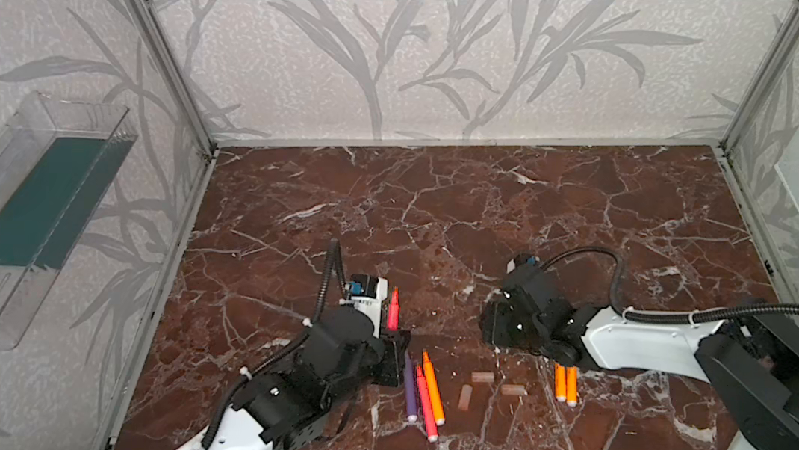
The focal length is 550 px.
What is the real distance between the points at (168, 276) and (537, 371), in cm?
72.5
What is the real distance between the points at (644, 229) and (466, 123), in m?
0.444
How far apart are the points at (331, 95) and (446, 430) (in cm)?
70.7
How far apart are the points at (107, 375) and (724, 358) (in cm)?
94.0
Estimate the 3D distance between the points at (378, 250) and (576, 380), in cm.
42.7
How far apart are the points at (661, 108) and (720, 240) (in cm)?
31.9
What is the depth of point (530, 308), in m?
0.748
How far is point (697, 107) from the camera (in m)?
1.218
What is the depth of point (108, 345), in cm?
93.1
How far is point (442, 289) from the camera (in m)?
1.008
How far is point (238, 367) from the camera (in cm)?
91.0
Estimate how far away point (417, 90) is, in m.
1.176
